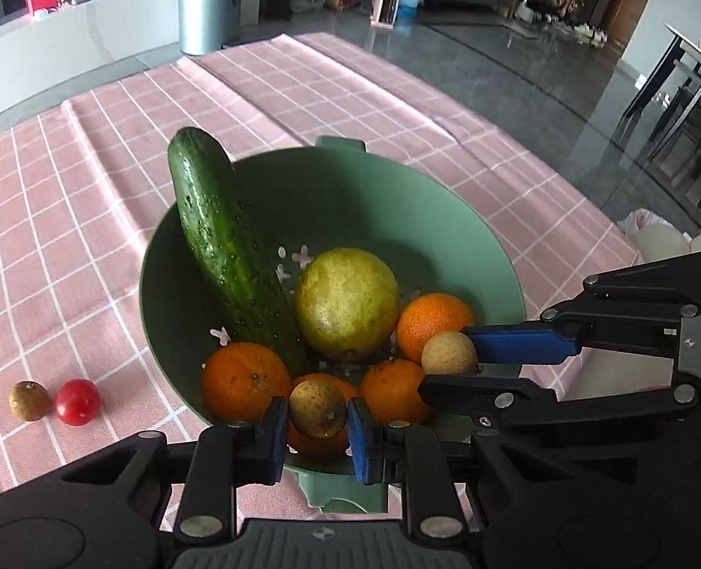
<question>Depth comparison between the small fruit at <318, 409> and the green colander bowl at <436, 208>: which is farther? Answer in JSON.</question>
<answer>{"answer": "green colander bowl"}</answer>
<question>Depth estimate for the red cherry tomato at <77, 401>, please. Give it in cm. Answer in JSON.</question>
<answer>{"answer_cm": 18.1}</answer>
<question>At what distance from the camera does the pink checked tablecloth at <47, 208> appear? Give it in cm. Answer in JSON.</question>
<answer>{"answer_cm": 28.2}</answer>
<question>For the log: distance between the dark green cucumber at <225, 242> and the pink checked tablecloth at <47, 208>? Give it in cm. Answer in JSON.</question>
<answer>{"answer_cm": 23.2}</answer>
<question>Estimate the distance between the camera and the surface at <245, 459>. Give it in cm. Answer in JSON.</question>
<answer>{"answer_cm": 10.0}</answer>
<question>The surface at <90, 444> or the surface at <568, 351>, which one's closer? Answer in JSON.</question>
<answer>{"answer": "surface at <568, 351>"}</answer>
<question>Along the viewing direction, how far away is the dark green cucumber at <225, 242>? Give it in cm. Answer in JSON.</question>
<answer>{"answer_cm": 18.8}</answer>
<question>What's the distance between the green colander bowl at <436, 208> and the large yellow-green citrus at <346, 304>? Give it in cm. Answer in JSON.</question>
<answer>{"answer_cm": 9.3}</answer>
